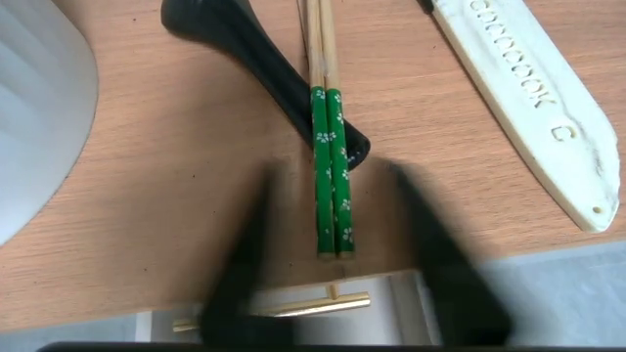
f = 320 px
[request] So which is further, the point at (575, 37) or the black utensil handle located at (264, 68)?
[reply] The point at (575, 37)
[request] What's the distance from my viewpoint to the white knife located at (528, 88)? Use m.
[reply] Approx. 0.158 m
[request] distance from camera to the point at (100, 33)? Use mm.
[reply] Approx. 189 mm
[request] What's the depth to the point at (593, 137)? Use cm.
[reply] Approx. 14.5 cm
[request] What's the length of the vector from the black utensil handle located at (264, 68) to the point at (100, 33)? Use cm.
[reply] Approx. 11.0 cm
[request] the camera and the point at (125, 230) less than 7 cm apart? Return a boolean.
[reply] False
